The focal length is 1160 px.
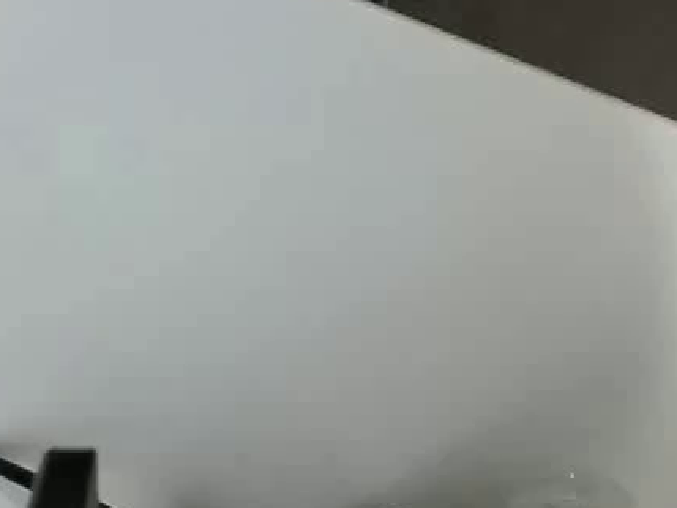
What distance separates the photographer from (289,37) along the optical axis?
0.486m

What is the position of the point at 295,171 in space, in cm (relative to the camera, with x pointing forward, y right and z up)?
(48.9, -1.9, 3.4)

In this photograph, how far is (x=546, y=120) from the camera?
1.659ft

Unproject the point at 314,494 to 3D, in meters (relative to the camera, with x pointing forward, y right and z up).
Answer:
(0.494, -0.010, -0.104)

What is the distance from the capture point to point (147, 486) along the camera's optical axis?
18.93 inches

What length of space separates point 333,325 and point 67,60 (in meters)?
0.155

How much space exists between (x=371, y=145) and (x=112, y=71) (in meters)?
0.111

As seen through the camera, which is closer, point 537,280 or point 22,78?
point 22,78

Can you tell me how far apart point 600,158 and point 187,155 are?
17.4 cm

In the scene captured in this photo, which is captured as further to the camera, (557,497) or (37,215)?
(557,497)

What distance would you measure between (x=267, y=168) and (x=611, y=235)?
0.149m

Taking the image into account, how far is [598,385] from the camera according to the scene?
1.688 ft

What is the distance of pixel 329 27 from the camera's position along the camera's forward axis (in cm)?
48.9

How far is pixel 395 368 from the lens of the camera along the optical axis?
49.9cm

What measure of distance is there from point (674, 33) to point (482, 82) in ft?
3.336

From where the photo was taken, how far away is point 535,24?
1417 mm

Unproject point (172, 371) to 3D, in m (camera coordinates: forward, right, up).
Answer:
(0.482, -0.070, -0.049)

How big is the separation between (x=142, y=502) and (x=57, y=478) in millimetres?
349

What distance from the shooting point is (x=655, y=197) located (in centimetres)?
51.5

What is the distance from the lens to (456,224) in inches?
19.73
